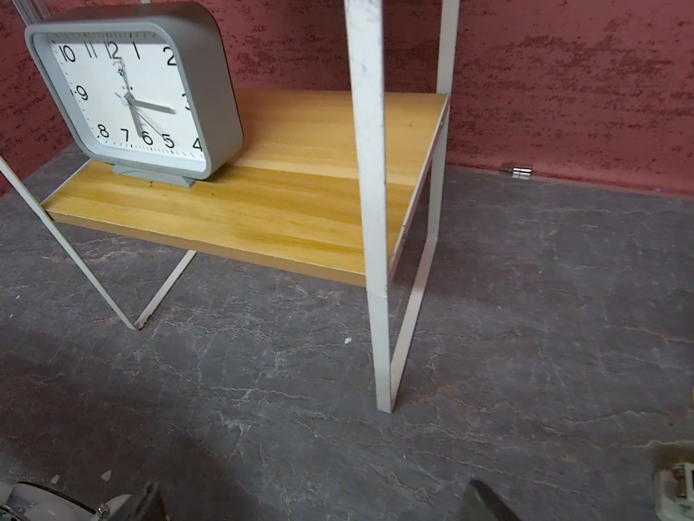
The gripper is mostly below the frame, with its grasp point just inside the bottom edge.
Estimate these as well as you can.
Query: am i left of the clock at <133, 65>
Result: no
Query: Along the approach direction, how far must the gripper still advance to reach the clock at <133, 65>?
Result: Approximately 23.6 cm.
